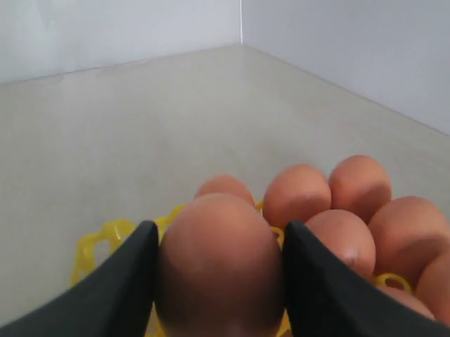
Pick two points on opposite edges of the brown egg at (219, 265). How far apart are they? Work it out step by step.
Actual span ~ 3.7 cm
Edges: (158, 265), (281, 265)
Span in pixels = 281 - 158 = 123 px
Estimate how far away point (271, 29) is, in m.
0.67
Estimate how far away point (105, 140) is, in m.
0.43
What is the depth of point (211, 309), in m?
0.09
